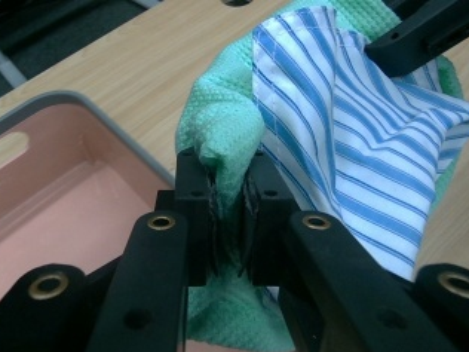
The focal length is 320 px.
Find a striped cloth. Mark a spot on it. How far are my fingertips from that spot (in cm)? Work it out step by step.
Where the fingertips would meet: pixel (226, 184), depth ~ 11.2 cm
Striped cloth: pixel (368, 131), depth ~ 12.0 cm
Ahead = object depth - fingertip depth = 12.0 - 11.2 = 0.8 cm
Right of the fingertips ~ 5.4 cm
Down from the fingertips ~ -2.0 cm
Straight-line distance = sqrt(ahead**2 + right**2 + down**2) = sqrt(0.8**2 + 5.4**2 + (-2.0)**2) = 5.8 cm
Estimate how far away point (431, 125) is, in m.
0.134
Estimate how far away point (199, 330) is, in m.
0.092
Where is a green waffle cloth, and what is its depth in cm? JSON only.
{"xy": [235, 317], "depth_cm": 9.0}
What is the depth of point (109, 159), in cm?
31.6
